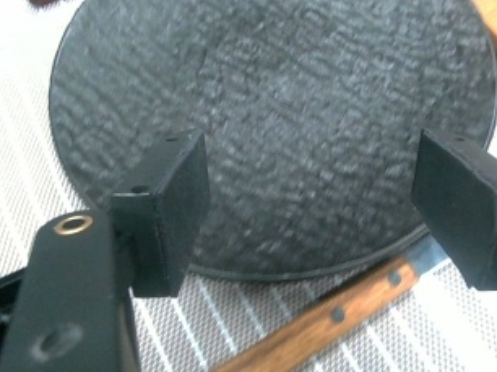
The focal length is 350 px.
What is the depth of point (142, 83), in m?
0.22
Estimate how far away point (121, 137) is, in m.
0.20
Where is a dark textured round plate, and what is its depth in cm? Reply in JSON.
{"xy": [314, 69], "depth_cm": 22.2}
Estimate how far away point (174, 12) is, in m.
0.24
